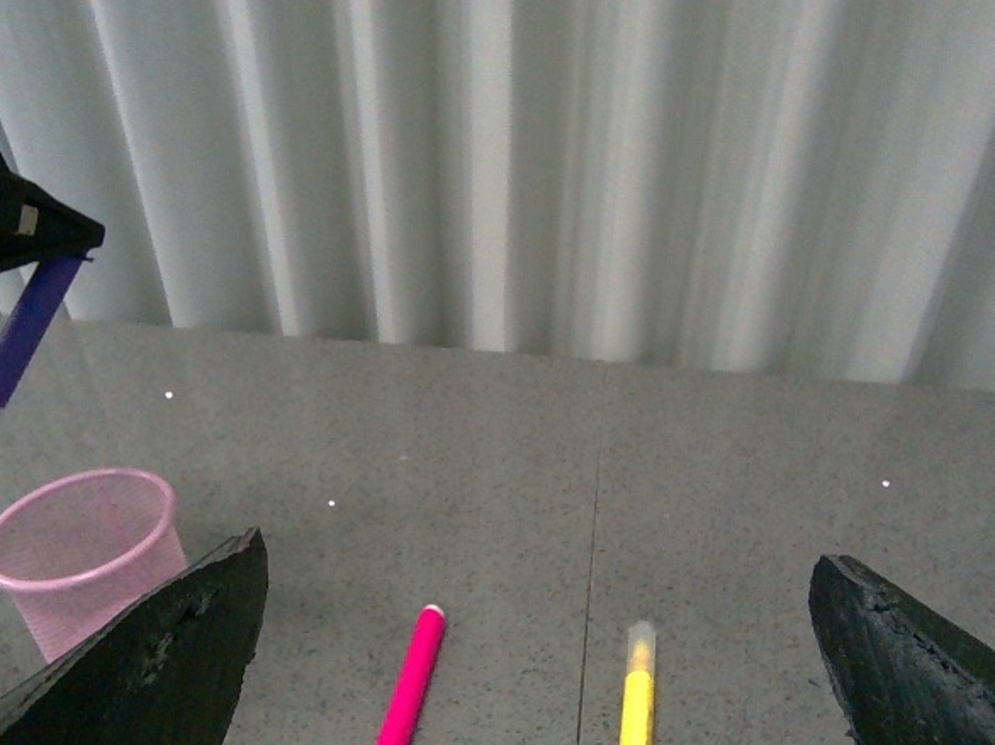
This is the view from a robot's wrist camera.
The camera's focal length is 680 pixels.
[request] After turning this image 90 degrees to the right, is the cup in the bottom or top half?
[reply] top
[request] For the quickest grab of the cup, should the gripper parked at the right or left edge of the picture be used?
[reply] left
